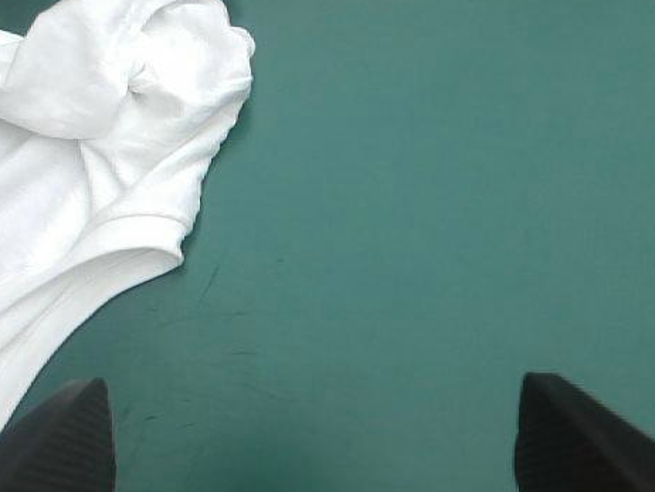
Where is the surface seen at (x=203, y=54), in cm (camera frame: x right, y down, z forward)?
(-7.2, -11.1, 40.4)

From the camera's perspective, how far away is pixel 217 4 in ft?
1.39

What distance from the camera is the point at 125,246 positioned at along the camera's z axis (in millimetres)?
361

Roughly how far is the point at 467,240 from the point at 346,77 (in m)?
0.12

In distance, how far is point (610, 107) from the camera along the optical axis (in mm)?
442

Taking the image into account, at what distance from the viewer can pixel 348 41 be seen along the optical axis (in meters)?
0.44

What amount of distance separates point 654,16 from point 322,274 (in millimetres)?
281

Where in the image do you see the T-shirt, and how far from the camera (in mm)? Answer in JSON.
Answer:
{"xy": [17, 176], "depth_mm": 381}

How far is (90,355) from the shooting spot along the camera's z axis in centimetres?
36.4

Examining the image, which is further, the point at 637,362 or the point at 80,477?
the point at 637,362

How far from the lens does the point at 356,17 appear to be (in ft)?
1.45

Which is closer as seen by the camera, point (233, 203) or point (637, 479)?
point (637, 479)

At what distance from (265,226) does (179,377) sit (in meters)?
0.10

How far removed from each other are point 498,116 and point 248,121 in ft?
0.50

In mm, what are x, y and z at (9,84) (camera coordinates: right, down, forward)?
(-165, -84, 359)

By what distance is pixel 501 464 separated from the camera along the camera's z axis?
37.1 centimetres

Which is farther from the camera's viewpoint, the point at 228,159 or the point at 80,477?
the point at 228,159

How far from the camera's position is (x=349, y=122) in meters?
0.42
